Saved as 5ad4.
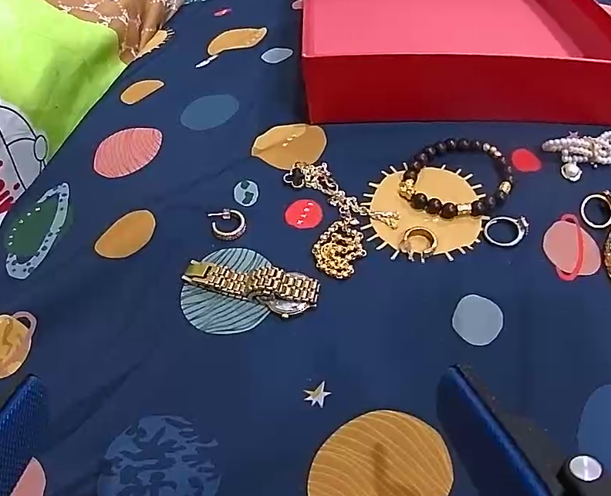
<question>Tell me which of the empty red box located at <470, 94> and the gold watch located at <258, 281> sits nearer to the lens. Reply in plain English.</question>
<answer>Depth-wise, of the empty red box located at <470, 94> and the gold watch located at <258, 281>, the nearer is the gold watch.</answer>
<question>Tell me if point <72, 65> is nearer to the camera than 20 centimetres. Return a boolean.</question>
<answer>False</answer>
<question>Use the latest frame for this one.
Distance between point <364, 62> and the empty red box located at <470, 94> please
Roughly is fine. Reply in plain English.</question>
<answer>The distance separating point <364, 62> and the empty red box located at <470, 94> is roughly 7 centimetres.</answer>
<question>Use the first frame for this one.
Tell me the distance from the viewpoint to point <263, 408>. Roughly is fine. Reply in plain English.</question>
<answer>The range from the camera to point <263, 408> is 19 centimetres.</answer>
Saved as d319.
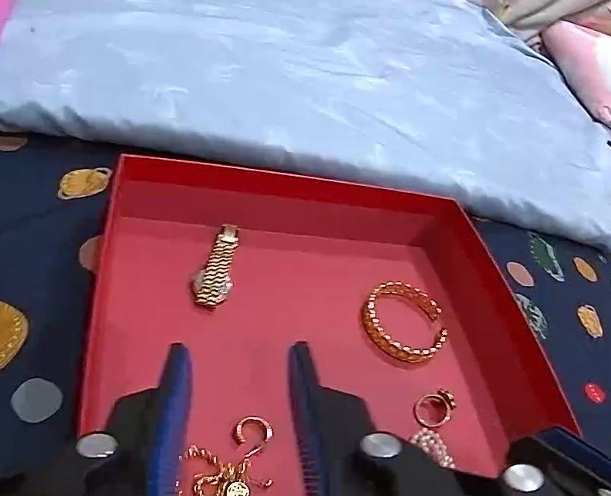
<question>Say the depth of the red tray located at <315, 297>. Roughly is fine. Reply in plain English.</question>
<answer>The distance between the lens and the red tray located at <315, 297> is 30 centimetres.</answer>
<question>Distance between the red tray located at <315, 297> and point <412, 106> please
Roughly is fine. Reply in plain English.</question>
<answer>The real-world distance between the red tray located at <315, 297> and point <412, 106> is approximately 29 centimetres.</answer>
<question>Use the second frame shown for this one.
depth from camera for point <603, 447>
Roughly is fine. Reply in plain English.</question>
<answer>The range from the camera to point <603, 447> is 28 centimetres.</answer>
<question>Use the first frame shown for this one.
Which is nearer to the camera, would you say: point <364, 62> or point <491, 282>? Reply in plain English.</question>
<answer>Checking point <364, 62> against point <491, 282>, the one with less depth is point <491, 282>.</answer>
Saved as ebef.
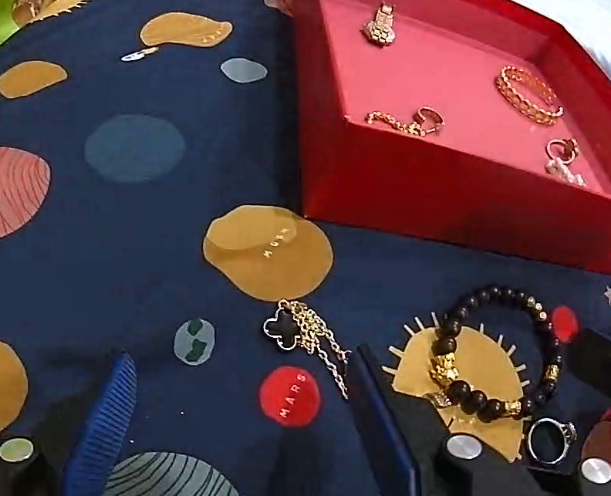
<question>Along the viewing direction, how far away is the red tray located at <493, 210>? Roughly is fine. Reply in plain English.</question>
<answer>From the lens, the red tray located at <493, 210> is about 18 centimetres away.</answer>
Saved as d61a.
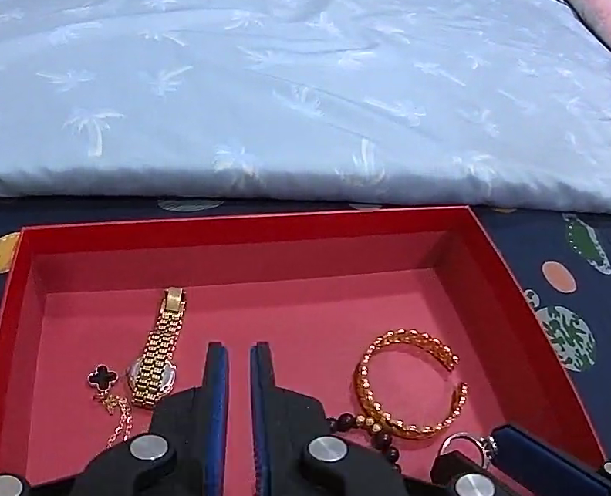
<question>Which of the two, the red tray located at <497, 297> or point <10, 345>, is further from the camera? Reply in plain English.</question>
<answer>As for the red tray located at <497, 297> and point <10, 345>, the farther away is the red tray located at <497, 297>.</answer>
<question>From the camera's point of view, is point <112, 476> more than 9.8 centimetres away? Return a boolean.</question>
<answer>False</answer>
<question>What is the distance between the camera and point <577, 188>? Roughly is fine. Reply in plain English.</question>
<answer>The distance between the lens and point <577, 188> is 35 centimetres.</answer>
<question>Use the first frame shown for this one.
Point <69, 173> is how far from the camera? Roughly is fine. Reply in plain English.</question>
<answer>The distance from the camera to point <69, 173> is 29 centimetres.</answer>
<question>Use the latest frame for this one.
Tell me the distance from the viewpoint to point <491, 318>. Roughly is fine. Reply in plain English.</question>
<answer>The depth of point <491, 318> is 24 centimetres.</answer>
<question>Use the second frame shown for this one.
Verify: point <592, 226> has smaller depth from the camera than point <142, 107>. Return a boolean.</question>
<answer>False</answer>
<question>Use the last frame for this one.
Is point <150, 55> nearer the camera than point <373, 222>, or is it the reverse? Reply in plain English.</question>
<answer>Looking at point <150, 55> and point <373, 222>, the camera sits closer to point <373, 222>.</answer>
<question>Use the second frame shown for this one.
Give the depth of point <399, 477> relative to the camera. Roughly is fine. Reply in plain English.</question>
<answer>The picture puts point <399, 477> at a depth of 7 centimetres.</answer>
